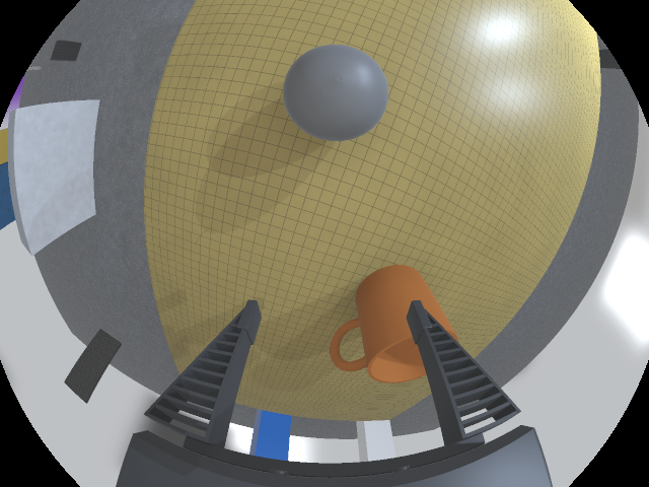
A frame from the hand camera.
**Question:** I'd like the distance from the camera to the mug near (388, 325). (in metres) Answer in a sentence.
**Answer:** In camera coordinates, the mug near (388, 325) has a depth of 0.151 meters.

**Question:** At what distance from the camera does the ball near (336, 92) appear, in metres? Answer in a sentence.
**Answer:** The ball near (336, 92) lies at roughly 0.087 meters from the camera.

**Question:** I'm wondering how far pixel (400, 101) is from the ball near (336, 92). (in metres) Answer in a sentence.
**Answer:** A string stretched from the ball near (336, 92) to pixel (400, 101) would measure 0.088 meters.

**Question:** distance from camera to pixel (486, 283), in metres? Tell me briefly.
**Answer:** The depth of pixel (486, 283) is 0.228 meters.

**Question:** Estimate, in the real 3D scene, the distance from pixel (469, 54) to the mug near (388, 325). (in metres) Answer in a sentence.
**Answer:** The Euclidean distance from pixel (469, 54) to the mug near (388, 325) measures 0.257 meters.

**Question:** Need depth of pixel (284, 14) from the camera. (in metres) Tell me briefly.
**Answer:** In camera coordinates, pixel (284, 14) has a depth of 0.102 meters.

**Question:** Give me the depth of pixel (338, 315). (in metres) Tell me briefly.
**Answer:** The image puts pixel (338, 315) at a depth of 0.242 meters.

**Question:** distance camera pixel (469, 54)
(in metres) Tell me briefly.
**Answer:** Pixel (469, 54) is at a depth of 0.110 meters.

